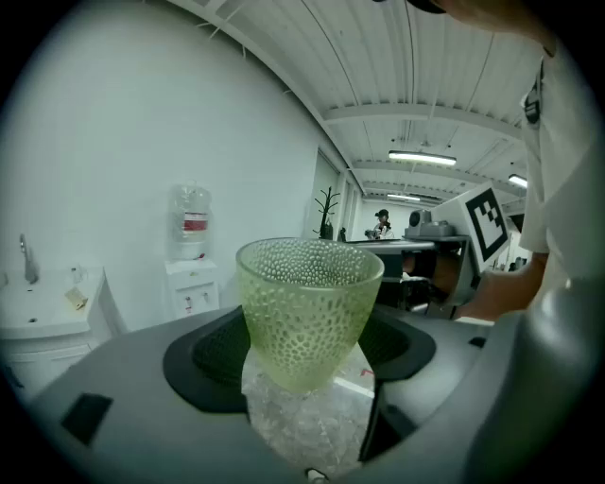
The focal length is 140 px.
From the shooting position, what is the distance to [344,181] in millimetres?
3531

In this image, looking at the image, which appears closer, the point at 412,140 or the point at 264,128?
the point at 264,128

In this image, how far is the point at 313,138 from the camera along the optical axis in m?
1.919

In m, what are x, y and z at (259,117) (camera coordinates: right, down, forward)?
(-0.427, -1.180, 1.085)

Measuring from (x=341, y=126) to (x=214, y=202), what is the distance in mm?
2357

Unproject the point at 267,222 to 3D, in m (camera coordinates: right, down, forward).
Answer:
(-0.389, -0.194, 1.508)

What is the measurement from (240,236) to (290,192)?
0.864 meters

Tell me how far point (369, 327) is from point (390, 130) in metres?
2.878

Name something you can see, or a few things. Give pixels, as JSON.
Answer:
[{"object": "pale green dimpled glass cup", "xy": [307, 313]}]

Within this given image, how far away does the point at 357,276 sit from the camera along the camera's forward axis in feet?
0.289

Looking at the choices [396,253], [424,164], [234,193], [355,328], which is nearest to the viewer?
[355,328]

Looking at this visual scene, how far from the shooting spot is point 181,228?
62.2 cm

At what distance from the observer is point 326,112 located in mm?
1660

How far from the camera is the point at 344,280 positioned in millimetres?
96

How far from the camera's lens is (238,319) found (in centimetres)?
6.3

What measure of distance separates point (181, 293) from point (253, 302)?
36.07 inches

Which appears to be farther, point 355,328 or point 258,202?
point 258,202

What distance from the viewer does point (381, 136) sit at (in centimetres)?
201.0
